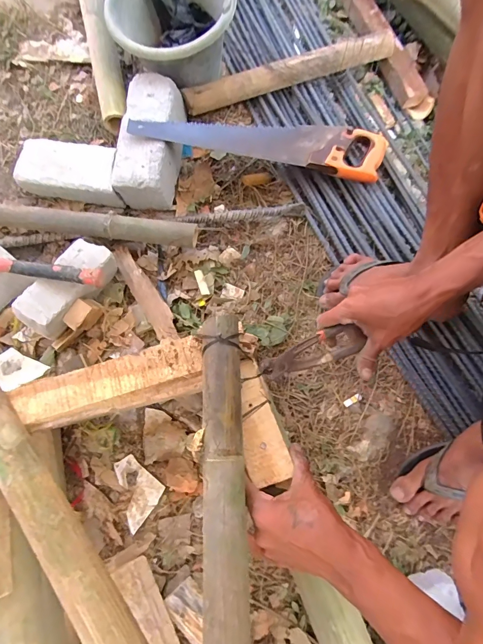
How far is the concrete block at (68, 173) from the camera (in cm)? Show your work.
Edges: (14, 181), (119, 196)
True size ≈ 21.8 cm
Size in the image = √((119 − 14)² + (196 − 181)²) = 106 px
Focal length ≈ 350 px
Depth = focal length × true size ÷ size in the image = 350 × 21.8 ÷ 106 = 72.0 cm
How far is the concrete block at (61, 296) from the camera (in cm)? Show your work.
Edges: (103, 246), (28, 327)
True size ≈ 19.4 cm
Size in the image = √((103 − 28)² + (327 − 246)²) = 110 px
Depth = focal length × true size ÷ size in the image = 350 × 19.4 ÷ 110 = 61.7 cm
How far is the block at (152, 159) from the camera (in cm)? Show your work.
Edges: (163, 76), (139, 209)
True size ≈ 28.6 cm
Size in the image = √((163 − 139)² + (209 − 76)²) = 135 px
Depth = focal length × true size ÷ size in the image = 350 × 28.6 ÷ 135 = 74.1 cm
